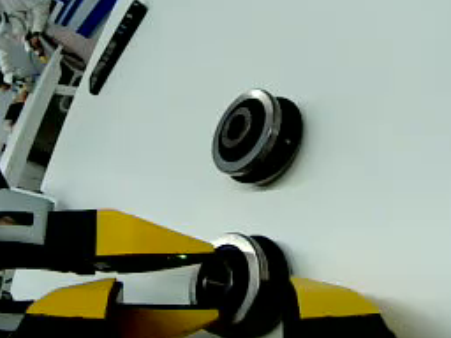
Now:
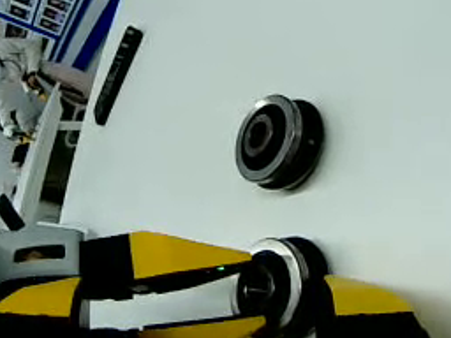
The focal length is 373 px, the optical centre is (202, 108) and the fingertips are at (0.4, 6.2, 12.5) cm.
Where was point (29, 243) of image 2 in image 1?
[0, 207]
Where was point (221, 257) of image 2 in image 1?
[183, 245]
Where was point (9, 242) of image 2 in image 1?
out of view
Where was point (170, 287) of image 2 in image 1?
[131, 268]
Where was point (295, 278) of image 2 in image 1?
[253, 277]
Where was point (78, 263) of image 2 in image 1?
[44, 232]
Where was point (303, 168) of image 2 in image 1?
[278, 165]
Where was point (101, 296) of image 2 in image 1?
[64, 268]
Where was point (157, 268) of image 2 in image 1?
[120, 248]
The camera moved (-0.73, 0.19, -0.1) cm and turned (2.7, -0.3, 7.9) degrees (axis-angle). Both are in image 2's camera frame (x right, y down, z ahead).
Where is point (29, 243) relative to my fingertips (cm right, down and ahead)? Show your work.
Match in image 1: (0, 207)
Lens distortion: too large to triangulate
Depth: about 14.3 cm
Right of the camera: about -7.6 cm
Down from the camera: about 5.9 cm
From the fingertips = (right, down, depth) - fingertips = (-7.6, 5.9, 14.3) - (0.4, 6.2, 12.5) = (-8.0, -0.3, 1.8) cm
Between the fingers? no
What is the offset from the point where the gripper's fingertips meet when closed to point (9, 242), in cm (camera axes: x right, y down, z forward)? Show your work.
Match in image 1: out of view, so can't triangulate
Depth: about 14.3 cm
Right of the camera: about -8.6 cm
Down from the camera: about 6.0 cm
From the fingertips = (right, down, depth) - fingertips = (-8.6, 6.0, 14.3) - (0.4, 6.2, 12.5) = (-9.0, -0.2, 1.8) cm
Between the fingers? no
